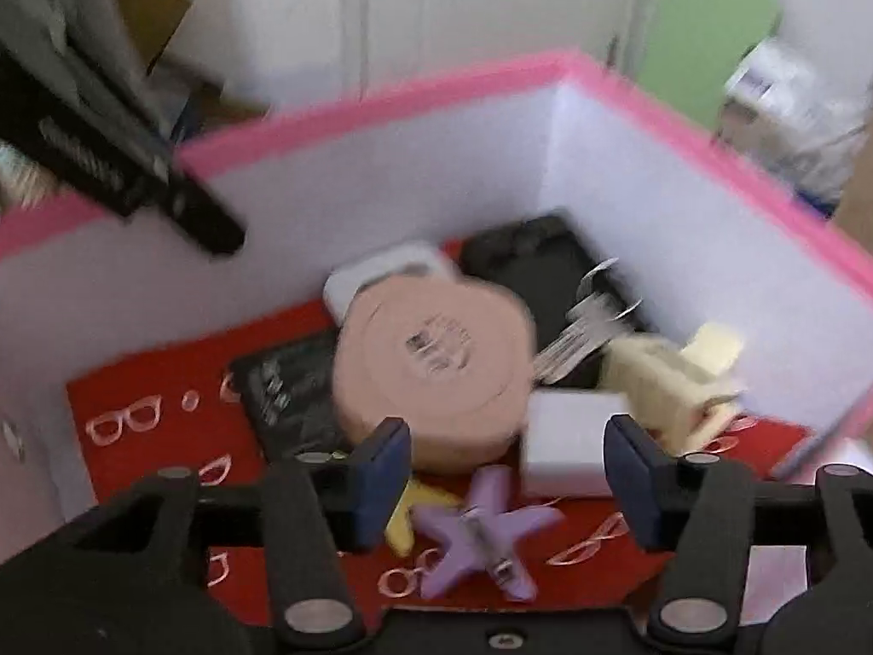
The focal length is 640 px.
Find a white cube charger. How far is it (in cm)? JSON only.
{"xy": [562, 446], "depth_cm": 22.5}
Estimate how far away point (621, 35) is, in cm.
163.3
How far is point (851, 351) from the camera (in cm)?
21.0
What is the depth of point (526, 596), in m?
0.187
